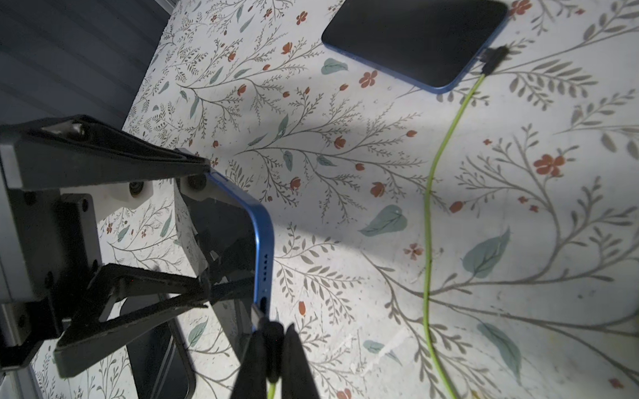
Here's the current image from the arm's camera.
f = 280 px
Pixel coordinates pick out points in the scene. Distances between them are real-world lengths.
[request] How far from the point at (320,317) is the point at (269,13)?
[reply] The distance is about 36.4 centimeters.
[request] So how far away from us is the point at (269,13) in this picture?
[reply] Roughly 37.1 centimeters.
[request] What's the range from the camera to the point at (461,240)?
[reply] 18.9 centimeters, roughly.
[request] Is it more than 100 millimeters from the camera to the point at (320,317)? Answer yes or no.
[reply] yes
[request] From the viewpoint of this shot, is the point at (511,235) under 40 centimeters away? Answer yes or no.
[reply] yes
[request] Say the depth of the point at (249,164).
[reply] Roughly 30.0 centimeters.
